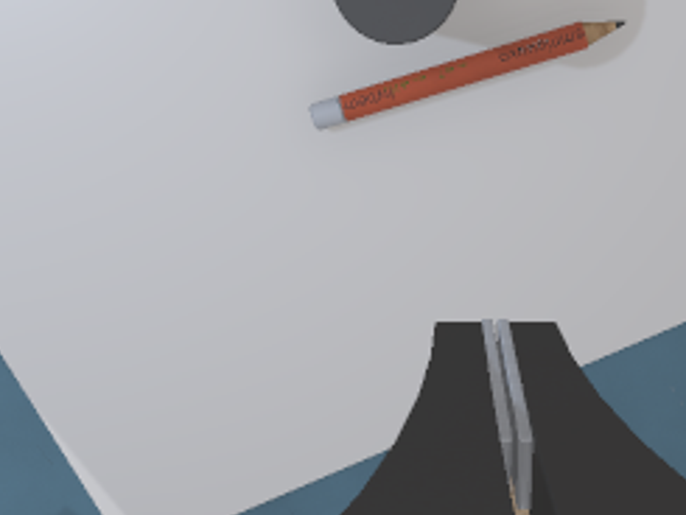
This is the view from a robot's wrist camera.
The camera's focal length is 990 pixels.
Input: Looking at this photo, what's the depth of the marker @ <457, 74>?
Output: About 387 millimetres from the camera.
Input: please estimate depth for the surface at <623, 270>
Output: 417 millimetres from the camera.
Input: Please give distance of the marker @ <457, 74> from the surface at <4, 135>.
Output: It's about 190 millimetres.
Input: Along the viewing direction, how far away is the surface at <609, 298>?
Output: I'd estimate 422 millimetres.
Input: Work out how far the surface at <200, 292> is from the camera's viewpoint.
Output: 437 millimetres from the camera.
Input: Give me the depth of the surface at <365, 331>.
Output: It's roughly 436 millimetres from the lens.
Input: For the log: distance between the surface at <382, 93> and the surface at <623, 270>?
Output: Best guess: 129 millimetres.
